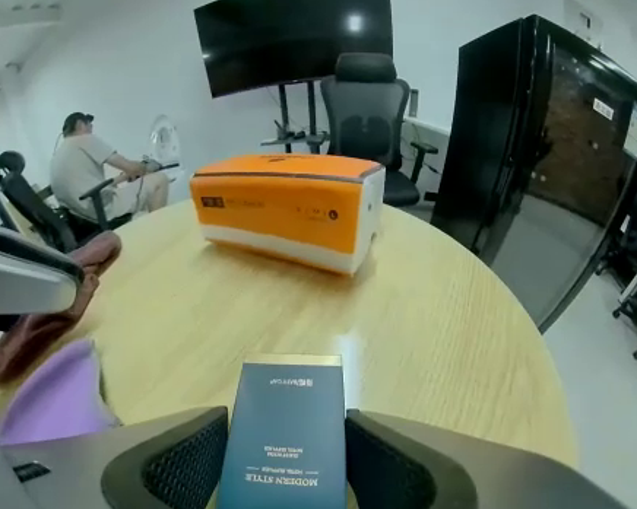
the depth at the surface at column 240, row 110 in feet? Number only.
8.4
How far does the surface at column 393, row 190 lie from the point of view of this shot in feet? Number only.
5.0
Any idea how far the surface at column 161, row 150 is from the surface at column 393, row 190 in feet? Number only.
10.3
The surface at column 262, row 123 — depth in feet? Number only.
8.7
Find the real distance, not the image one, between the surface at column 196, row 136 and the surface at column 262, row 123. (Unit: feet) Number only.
3.2
